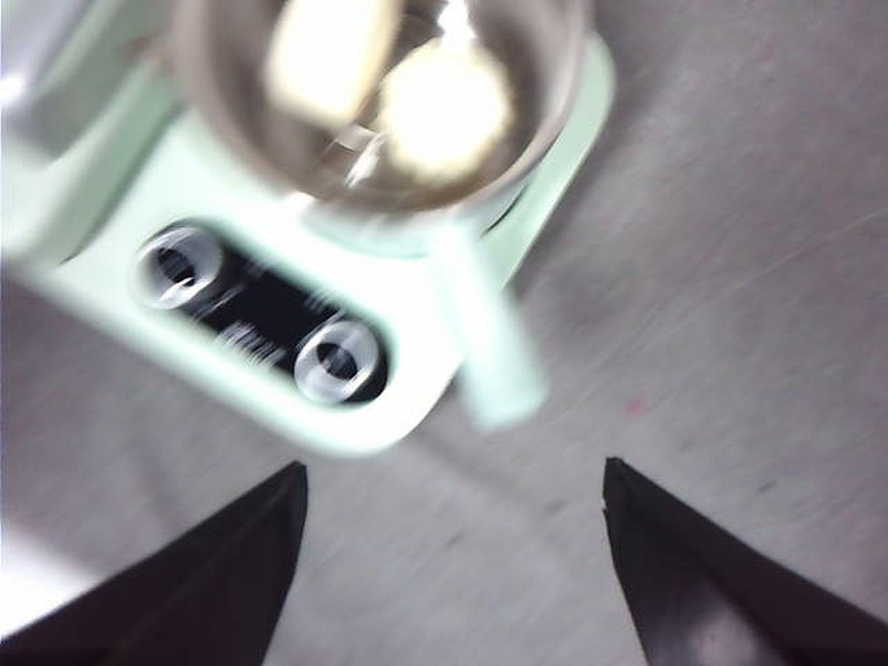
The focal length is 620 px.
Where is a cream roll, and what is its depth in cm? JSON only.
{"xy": [326, 54], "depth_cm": 25.1}
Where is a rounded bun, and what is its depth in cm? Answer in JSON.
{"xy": [446, 111], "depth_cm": 25.4}
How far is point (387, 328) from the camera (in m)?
0.312
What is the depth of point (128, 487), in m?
0.356
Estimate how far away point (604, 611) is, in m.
0.365
